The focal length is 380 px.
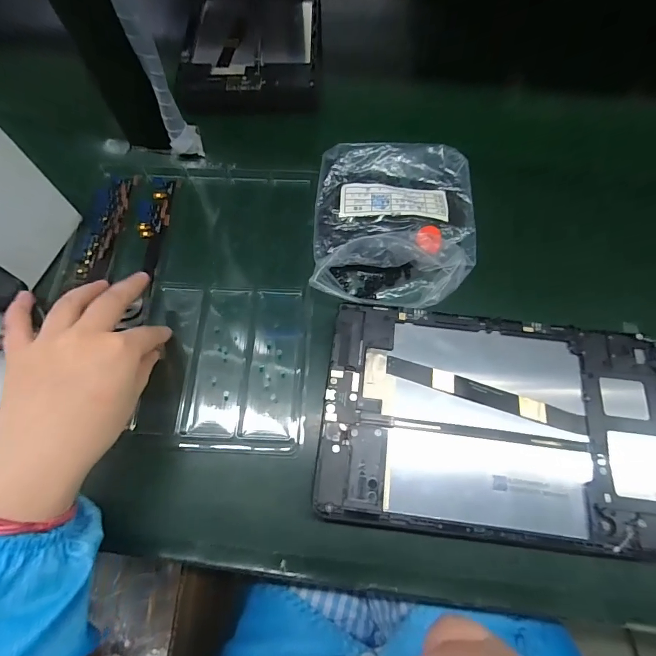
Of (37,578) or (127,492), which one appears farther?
(127,492)

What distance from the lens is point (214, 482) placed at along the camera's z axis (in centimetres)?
27.6

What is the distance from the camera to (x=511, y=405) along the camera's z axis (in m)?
0.269

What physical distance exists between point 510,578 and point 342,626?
0.194 metres

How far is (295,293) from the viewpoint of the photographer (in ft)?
1.088

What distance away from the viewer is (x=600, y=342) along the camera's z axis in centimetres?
28.4

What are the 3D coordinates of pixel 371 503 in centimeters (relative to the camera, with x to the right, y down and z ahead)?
(2.7, 11.0, 24.2)

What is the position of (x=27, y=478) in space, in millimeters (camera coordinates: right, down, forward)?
(-154, 77, 197)

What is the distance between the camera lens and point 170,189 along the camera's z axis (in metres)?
0.375

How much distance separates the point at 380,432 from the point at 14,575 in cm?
20.6

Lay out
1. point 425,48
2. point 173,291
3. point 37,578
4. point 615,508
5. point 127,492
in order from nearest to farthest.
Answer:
point 37,578, point 615,508, point 127,492, point 173,291, point 425,48

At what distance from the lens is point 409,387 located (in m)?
0.273

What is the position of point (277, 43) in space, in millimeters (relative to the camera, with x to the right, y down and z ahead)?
(-57, -317, 429)

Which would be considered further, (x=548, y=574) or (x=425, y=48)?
(x=425, y=48)

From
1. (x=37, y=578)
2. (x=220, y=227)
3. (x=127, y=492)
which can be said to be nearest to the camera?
(x=37, y=578)

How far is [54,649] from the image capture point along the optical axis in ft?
0.640

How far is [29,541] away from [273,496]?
14.0 cm

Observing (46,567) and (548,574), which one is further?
(548,574)

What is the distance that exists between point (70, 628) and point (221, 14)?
626 mm

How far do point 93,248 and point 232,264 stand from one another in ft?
0.417

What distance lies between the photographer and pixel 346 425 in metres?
0.262

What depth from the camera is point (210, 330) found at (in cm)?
31.4

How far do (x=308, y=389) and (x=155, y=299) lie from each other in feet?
0.490
